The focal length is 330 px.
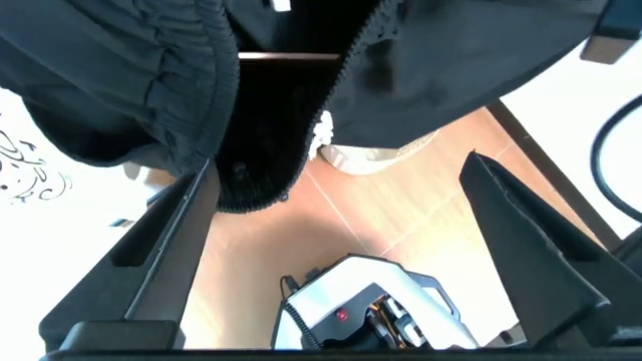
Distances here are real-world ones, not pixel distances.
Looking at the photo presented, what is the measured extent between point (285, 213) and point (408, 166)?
517mm

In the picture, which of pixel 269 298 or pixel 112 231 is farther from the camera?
pixel 269 298

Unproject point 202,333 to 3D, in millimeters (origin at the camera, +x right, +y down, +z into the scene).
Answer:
(-392, 518, 1084)

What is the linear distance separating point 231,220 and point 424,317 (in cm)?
71.5

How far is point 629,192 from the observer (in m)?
1.070

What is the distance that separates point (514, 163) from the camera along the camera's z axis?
4.339 feet

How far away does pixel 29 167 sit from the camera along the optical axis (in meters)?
0.487

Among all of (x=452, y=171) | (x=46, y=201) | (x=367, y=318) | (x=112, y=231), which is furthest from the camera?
(x=452, y=171)

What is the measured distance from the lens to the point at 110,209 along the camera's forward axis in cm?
71.8

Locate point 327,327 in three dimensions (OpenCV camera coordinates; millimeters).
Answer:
(24, 413, 904)

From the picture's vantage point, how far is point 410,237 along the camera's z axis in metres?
1.221

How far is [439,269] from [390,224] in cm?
24.2

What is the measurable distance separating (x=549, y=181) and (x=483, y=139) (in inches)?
12.09

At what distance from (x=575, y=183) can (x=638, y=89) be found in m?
0.425

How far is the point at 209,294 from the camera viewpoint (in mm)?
1117

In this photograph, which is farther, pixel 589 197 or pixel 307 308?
pixel 589 197

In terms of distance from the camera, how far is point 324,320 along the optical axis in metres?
0.908

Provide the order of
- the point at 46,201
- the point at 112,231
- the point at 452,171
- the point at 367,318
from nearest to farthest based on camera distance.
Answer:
the point at 46,201 → the point at 112,231 → the point at 367,318 → the point at 452,171

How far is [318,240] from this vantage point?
1191 millimetres

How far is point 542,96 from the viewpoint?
1150 mm

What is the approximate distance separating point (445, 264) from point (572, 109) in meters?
0.677

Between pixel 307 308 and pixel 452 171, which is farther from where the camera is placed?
pixel 452 171

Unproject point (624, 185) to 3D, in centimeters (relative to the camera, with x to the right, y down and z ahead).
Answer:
(101.9, 2.0, 107.4)
